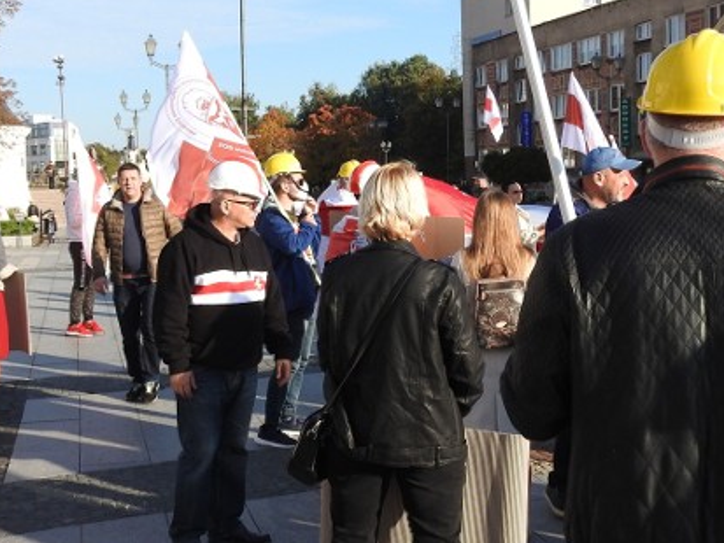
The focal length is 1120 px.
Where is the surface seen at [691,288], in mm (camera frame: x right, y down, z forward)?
(592, 30, 2007)

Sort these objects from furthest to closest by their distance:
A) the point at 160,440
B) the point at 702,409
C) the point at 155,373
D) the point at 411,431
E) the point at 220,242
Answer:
the point at 155,373 > the point at 160,440 > the point at 220,242 > the point at 411,431 > the point at 702,409

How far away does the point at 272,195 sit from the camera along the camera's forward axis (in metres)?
8.21

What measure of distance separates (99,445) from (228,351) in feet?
9.57

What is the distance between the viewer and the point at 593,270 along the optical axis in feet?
6.78

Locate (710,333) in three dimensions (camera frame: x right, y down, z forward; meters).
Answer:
(0.62, 0.11, 2.00)

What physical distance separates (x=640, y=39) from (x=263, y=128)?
78.5 ft

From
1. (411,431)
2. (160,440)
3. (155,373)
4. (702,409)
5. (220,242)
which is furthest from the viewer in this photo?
(155,373)

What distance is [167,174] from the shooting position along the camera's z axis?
8.08 m

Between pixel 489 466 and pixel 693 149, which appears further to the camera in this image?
pixel 489 466

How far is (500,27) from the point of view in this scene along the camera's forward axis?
72.7m

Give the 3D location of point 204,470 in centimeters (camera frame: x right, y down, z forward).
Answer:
(-71, 90, 510)

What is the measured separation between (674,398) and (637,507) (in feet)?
0.70

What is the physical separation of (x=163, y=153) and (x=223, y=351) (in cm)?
324

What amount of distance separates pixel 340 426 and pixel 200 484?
1669mm

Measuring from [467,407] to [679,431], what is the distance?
5.94 feet

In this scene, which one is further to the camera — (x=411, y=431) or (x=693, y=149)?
(x=411, y=431)

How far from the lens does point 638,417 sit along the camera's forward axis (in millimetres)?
2039

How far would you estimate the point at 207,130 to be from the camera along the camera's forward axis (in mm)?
7867

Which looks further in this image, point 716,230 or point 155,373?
point 155,373

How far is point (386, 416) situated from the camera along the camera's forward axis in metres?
3.60

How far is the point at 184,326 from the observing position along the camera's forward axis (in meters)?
4.99

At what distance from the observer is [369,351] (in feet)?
11.9
